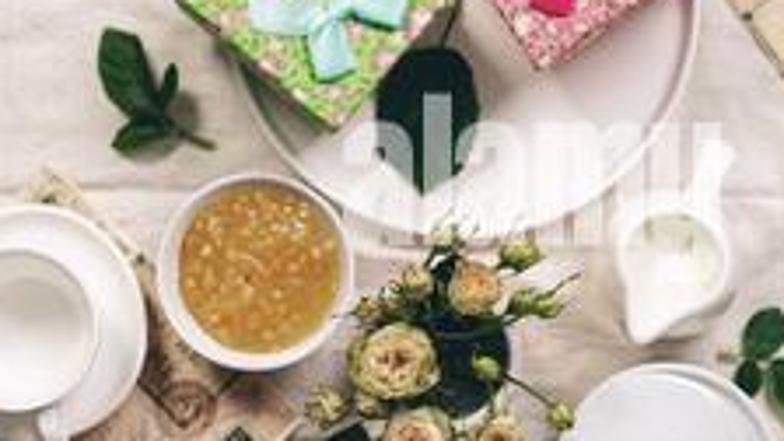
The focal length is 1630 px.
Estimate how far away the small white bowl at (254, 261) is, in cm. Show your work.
Edge pixels: (153, 273), (355, 273)
Physical size ≈ 14.0 cm
Size in pixels = 355 − 153 = 202 px
Distance from the camera = focal length × physical size / size in pixels = 1630 × 14.0 / 202 = 113.0 cm
